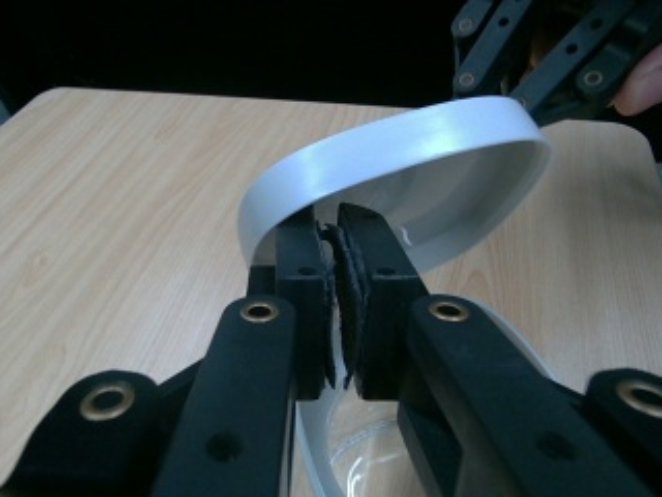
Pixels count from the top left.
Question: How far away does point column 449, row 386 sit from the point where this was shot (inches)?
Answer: Looks like 2.4 in.

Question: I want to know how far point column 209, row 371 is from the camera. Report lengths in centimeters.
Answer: Maybe 6.1 cm.

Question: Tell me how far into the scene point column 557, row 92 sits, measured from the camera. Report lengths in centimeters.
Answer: 18.0 cm.

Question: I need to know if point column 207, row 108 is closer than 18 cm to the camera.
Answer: no

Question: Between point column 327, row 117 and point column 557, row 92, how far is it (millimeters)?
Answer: Straight line: 266 mm.

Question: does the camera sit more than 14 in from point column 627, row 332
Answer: no

